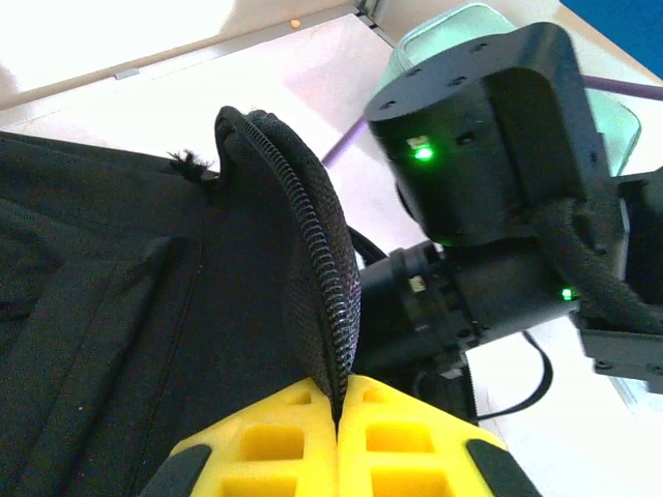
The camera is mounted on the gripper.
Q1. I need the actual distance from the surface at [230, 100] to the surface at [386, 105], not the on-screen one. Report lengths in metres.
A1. It comes to 0.322m.

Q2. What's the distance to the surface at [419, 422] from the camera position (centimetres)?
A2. About 7.0cm.

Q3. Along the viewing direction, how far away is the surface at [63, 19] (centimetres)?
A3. Roughly 34.7cm from the viewpoint.

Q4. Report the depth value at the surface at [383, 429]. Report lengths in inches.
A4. I'd say 2.8in.

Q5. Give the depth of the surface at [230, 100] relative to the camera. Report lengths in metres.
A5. It's roughly 0.422m from the lens.

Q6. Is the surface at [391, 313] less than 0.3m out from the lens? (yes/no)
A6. Yes

